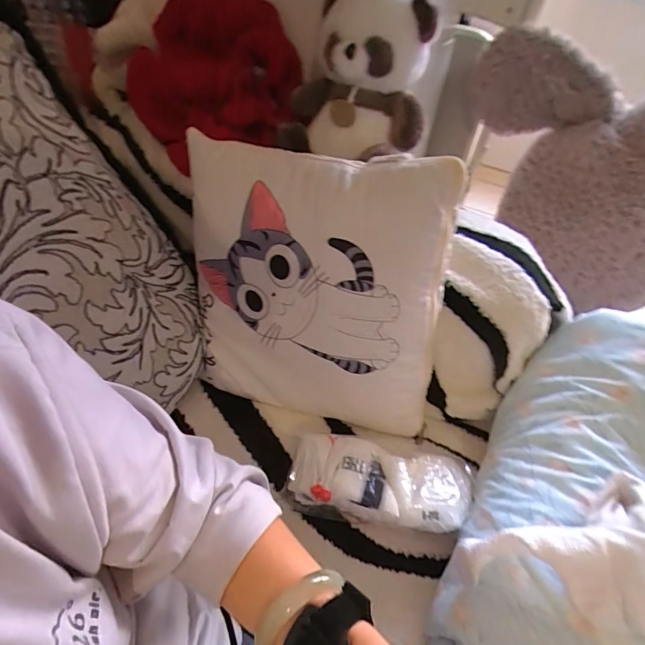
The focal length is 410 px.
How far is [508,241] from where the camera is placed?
53.3cm

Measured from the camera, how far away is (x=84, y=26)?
2.103 ft

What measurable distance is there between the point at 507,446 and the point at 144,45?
717mm

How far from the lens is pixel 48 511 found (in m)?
0.188

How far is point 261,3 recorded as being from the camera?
0.576 metres

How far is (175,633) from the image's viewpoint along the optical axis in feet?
1.164

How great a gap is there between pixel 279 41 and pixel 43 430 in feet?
1.914

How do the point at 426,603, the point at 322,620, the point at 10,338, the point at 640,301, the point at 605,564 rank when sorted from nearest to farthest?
the point at 10,338 < the point at 322,620 < the point at 605,564 < the point at 426,603 < the point at 640,301

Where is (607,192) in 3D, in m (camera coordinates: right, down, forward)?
(0.451, -0.205, 0.649)

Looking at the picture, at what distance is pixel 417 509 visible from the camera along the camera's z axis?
0.440 m

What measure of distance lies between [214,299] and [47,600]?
0.389 metres

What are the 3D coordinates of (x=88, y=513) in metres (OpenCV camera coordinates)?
(-0.118, 0.096, 0.206)

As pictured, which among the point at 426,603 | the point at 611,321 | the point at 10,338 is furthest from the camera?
the point at 611,321

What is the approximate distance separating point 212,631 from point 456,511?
26.5cm

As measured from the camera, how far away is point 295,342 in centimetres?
51.3

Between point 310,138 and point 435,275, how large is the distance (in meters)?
0.312

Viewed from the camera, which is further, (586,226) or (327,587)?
(586,226)

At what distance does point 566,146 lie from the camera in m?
0.675

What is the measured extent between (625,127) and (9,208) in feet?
2.720

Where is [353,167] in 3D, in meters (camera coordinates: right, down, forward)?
(0.032, -0.164, 0.434)

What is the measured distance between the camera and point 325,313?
462 mm

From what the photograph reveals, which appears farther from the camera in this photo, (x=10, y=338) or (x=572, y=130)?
(x=572, y=130)

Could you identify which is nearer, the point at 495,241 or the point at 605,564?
the point at 605,564
